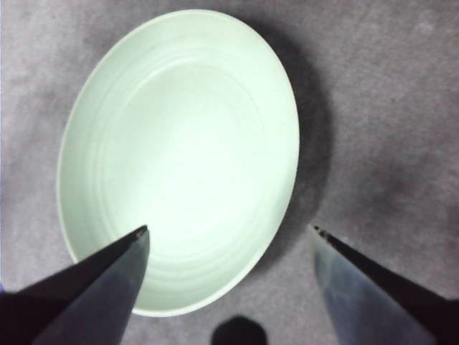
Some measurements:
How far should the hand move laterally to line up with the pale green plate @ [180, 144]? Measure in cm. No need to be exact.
left by 4 centimeters
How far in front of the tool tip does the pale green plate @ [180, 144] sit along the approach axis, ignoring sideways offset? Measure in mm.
110 millimeters
